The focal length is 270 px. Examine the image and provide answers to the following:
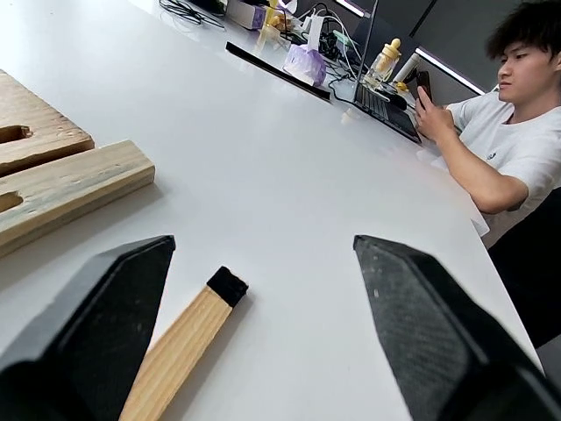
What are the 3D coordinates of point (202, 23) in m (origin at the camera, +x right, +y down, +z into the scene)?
(-0.172, -0.486, 0.639)

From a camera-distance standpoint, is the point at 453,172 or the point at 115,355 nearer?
the point at 115,355

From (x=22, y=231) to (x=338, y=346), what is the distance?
21.4 cm

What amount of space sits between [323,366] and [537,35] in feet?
3.037

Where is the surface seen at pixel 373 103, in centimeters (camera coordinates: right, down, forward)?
(29.5, -35.9, 78.6)

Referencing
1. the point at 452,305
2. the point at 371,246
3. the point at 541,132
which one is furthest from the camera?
the point at 541,132

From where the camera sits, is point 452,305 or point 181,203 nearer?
point 452,305

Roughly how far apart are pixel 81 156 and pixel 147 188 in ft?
0.163

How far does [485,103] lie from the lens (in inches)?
31.60

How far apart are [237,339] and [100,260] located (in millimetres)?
123

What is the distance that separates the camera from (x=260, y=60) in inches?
23.59

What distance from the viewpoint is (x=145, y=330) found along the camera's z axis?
80mm

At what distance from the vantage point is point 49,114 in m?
0.202

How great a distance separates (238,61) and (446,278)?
0.626 m

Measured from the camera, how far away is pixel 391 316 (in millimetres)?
74

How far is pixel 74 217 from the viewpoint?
0.176m

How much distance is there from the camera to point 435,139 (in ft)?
2.357

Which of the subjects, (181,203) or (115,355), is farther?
(181,203)

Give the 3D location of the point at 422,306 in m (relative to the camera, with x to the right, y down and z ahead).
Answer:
(0.034, 0.019, 0.061)

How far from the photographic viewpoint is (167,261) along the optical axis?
0.096 metres

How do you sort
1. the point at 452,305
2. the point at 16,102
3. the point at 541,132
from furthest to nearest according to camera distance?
1. the point at 541,132
2. the point at 16,102
3. the point at 452,305

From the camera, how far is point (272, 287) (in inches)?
8.29

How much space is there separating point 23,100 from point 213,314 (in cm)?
21.6
